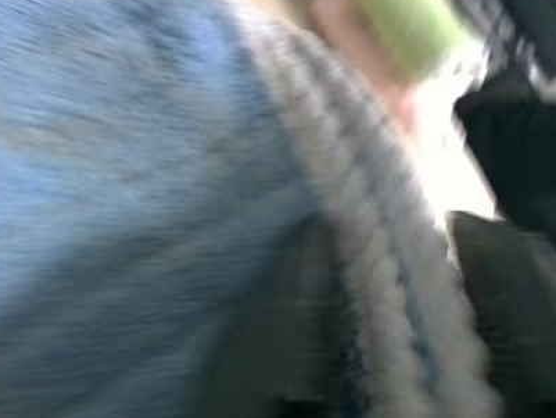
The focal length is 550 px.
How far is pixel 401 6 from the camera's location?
1.151 feet

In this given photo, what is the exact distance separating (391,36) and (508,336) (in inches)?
12.75

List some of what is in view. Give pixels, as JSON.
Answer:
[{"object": "white hem", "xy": [373, 304]}]

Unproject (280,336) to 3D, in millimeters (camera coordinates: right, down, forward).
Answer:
(1, 16, 71)

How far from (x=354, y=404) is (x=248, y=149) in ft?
0.18

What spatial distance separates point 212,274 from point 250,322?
0.02 m

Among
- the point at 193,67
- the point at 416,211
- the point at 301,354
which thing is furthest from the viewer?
the point at 193,67

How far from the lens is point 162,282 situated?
0.09m

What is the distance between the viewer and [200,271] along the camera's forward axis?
93mm

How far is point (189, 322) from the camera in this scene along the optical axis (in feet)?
0.28

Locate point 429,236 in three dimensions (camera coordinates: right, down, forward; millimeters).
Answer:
(24, 5, 86)

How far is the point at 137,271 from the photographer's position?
0.303ft

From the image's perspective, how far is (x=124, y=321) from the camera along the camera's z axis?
87 millimetres

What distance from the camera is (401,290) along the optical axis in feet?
0.26

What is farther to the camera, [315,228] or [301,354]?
[315,228]

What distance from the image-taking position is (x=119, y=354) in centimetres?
8.4

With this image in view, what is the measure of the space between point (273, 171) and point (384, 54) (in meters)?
0.29

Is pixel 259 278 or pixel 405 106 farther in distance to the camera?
pixel 405 106
